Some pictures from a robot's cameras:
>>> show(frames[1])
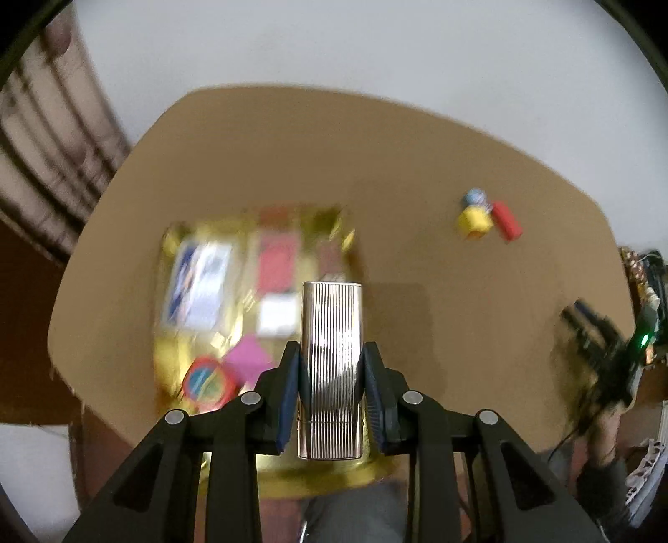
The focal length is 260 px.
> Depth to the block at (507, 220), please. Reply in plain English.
Depth: 29.2 cm.
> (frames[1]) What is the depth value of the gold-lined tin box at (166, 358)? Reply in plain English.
Around 19.0 cm.
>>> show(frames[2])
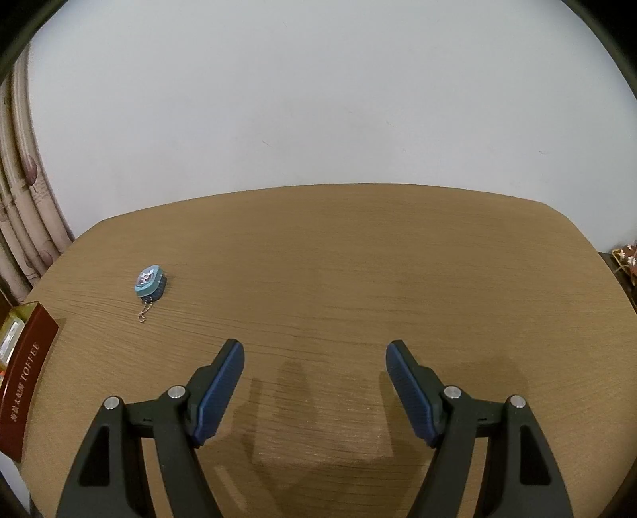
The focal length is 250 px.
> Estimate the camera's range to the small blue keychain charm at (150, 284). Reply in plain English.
About 22.1 cm.
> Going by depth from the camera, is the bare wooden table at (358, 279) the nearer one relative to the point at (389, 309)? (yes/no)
No
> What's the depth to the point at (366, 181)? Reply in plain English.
It's roughly 40.8 cm from the lens.
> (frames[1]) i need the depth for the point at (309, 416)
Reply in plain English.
Around 9.8 cm.
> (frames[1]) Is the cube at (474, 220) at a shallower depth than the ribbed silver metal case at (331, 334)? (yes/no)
No
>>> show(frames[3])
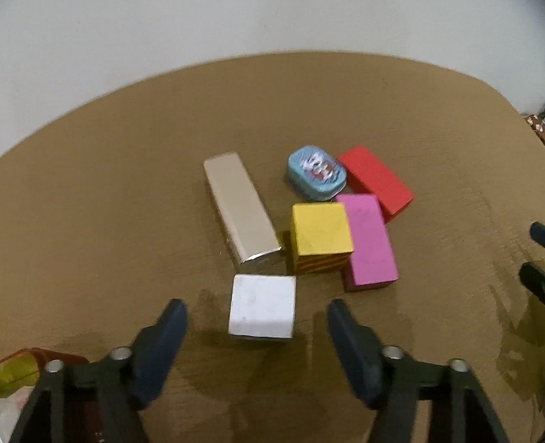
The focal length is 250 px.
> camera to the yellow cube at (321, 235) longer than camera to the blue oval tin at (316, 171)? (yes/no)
No
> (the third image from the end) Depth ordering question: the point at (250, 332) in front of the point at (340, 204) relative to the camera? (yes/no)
Yes
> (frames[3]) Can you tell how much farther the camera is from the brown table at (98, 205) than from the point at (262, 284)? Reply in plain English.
The brown table at (98, 205) is farther by 6.0 cm.
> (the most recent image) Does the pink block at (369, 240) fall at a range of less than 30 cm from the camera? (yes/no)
Yes
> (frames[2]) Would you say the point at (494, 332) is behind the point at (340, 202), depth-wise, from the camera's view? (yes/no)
No
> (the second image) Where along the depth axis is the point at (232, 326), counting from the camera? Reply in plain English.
The point at (232, 326) sits about 19.8 cm away.
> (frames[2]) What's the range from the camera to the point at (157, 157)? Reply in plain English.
Somewhere near 40.7 cm.
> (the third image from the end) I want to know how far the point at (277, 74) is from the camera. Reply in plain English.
About 37.4 cm.
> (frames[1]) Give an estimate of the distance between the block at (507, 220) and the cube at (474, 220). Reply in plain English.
Around 7.8 cm.
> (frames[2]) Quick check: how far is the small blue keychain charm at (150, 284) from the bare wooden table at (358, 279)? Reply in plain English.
approx 21.9 cm
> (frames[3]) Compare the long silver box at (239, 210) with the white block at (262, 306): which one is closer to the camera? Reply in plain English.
It looks like the white block is nearer.
